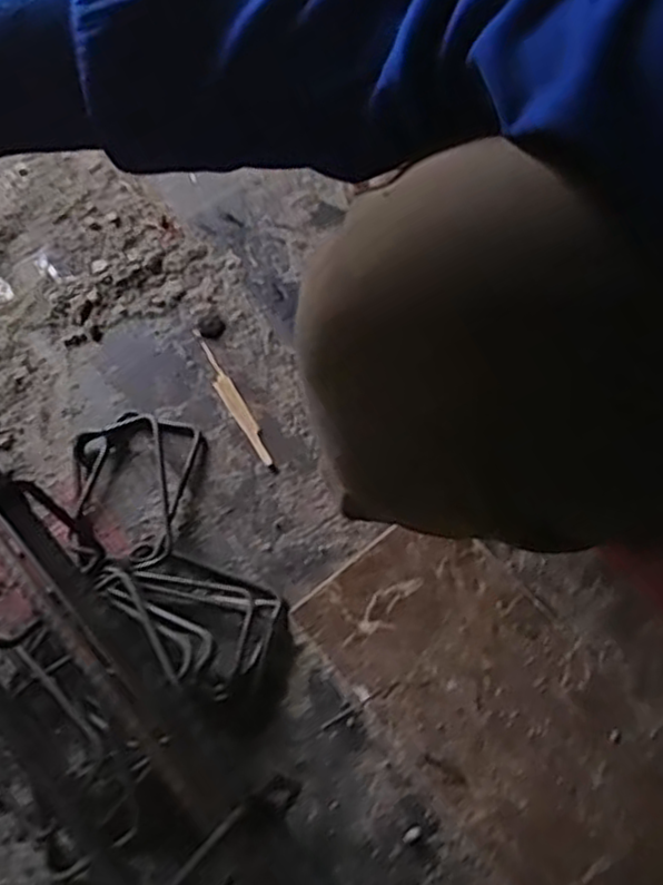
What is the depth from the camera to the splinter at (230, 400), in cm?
61.8
